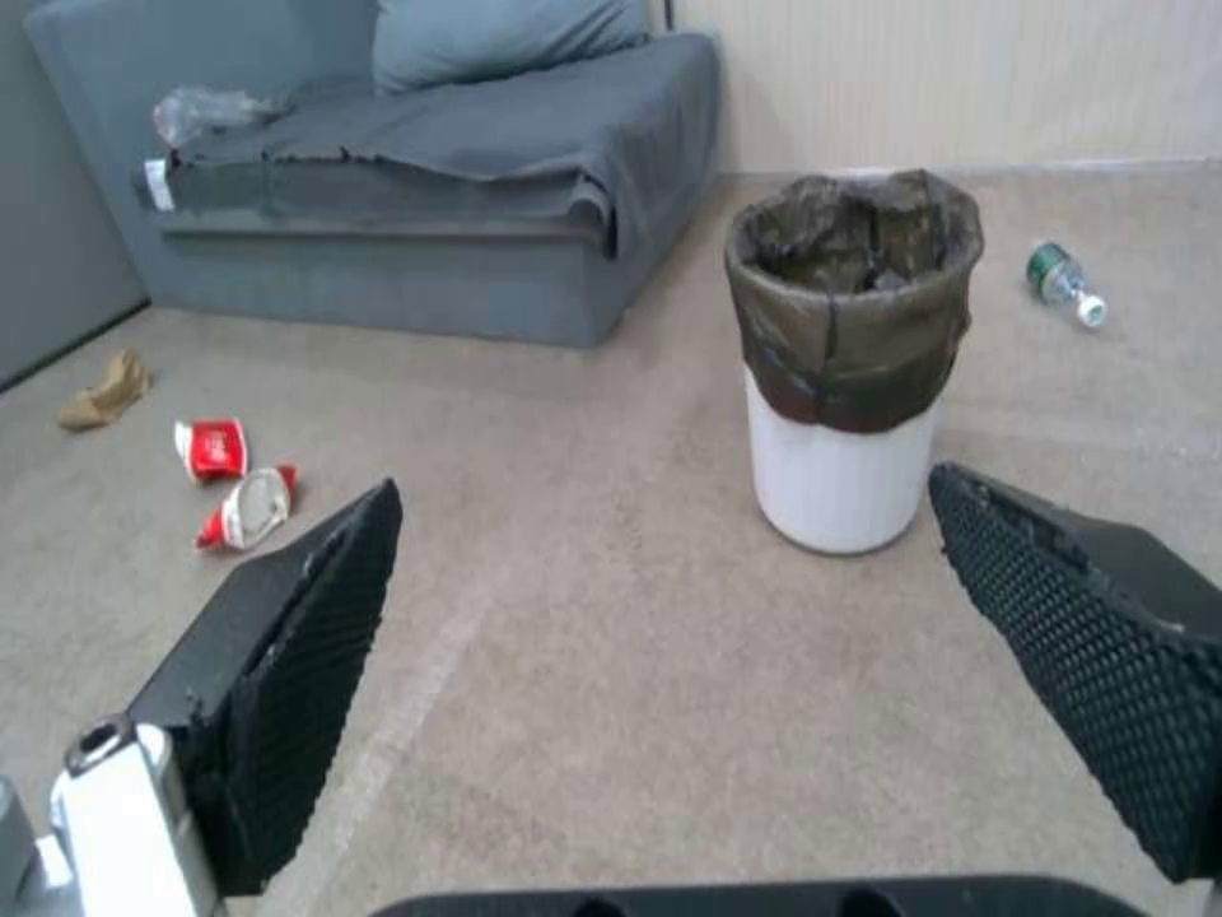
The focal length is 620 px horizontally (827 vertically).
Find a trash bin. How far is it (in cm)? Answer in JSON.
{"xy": [850, 271], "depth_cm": 76.3}
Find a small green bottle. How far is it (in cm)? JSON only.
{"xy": [1054, 275], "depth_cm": 97.6}
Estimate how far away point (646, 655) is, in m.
0.657
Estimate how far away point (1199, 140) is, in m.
1.277
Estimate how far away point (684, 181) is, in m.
1.305
